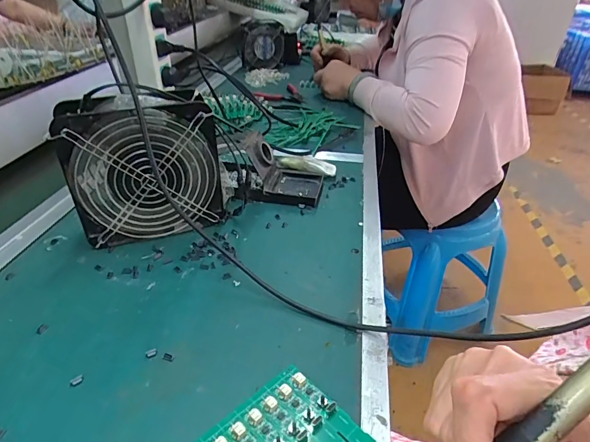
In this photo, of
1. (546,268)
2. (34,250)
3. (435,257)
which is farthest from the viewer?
(546,268)

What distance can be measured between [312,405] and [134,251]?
0.861 ft

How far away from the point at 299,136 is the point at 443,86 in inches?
11.96

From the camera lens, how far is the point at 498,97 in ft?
2.822

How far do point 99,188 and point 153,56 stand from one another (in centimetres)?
27.1

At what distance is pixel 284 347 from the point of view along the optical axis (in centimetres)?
33.2

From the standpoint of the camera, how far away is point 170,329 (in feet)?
1.141

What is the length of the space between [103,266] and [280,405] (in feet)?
0.803

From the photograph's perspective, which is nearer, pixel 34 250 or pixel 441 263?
pixel 34 250

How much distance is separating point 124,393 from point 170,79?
18.59 inches

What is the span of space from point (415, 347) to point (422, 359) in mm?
44

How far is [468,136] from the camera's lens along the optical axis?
2.816 feet

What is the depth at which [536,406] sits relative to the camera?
0.172 metres

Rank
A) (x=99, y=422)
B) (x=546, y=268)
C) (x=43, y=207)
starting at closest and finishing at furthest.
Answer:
(x=99, y=422), (x=43, y=207), (x=546, y=268)

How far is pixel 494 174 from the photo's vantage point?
896 millimetres

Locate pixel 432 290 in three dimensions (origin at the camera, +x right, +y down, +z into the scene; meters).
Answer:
(0.397, 0.200, 1.135)

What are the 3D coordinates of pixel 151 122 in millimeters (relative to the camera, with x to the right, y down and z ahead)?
(-143, -98, 392)

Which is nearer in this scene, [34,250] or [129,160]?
[129,160]

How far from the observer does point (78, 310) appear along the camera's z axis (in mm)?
363

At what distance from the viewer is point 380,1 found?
79.0 centimetres

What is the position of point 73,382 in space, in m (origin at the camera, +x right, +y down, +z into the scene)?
(-0.169, 0.123, 0.300)

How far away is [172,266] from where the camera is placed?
1.360 ft

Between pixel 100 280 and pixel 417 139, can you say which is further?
pixel 417 139
